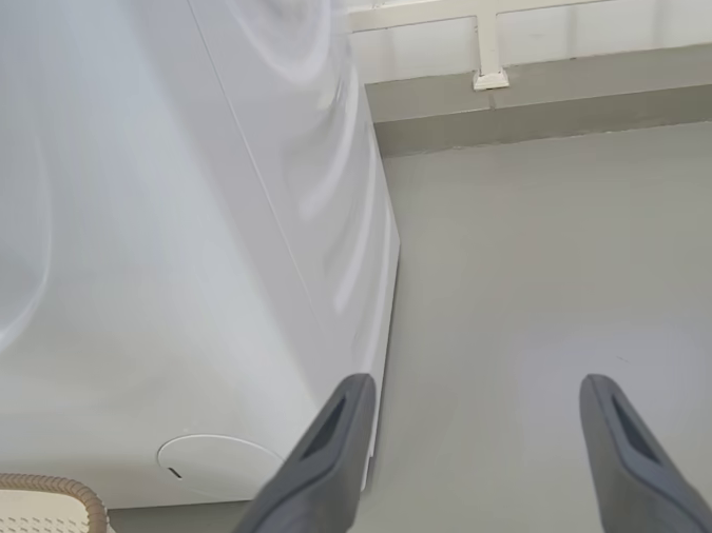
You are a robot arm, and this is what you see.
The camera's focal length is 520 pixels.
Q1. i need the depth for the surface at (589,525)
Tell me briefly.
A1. From where the picture was taken, the surface at (589,525) is about 37.8 centimetres away.

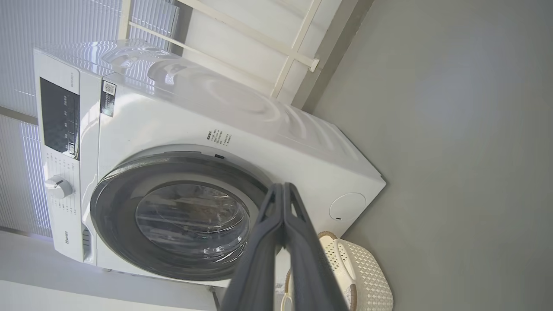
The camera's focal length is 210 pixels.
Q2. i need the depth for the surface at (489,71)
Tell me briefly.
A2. From where the picture was taken, the surface at (489,71) is about 40.5 centimetres away.

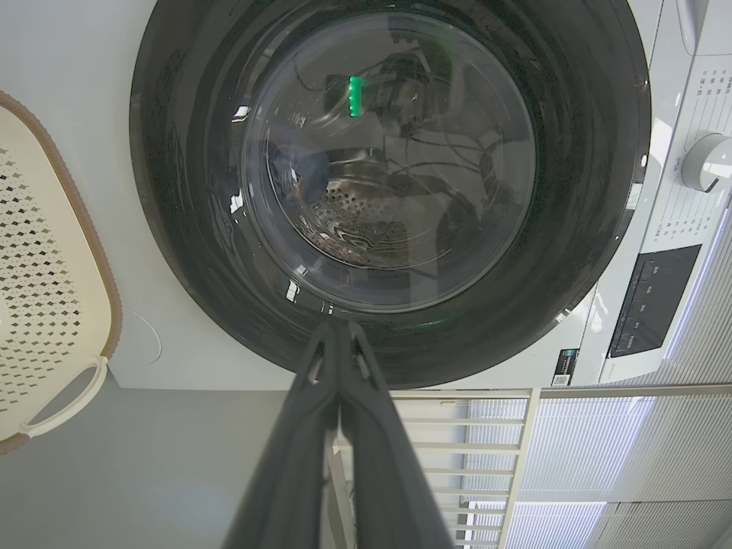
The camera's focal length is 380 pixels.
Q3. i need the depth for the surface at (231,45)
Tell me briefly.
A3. From where the picture was taken, the surface at (231,45) is about 28.6 centimetres away.

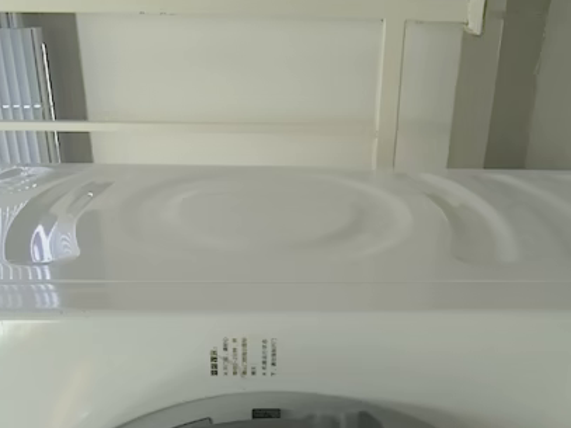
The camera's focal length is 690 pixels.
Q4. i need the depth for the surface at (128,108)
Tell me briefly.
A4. From where the picture was taken, the surface at (128,108) is about 115.5 centimetres away.

